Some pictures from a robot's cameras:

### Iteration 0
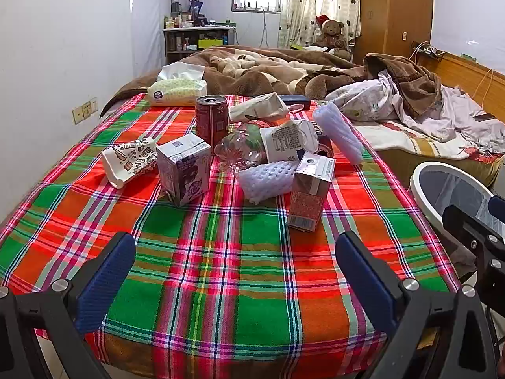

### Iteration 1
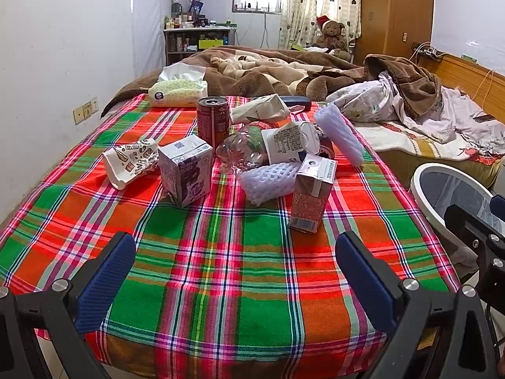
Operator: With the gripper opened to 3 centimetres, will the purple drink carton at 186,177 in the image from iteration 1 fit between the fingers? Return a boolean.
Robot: False
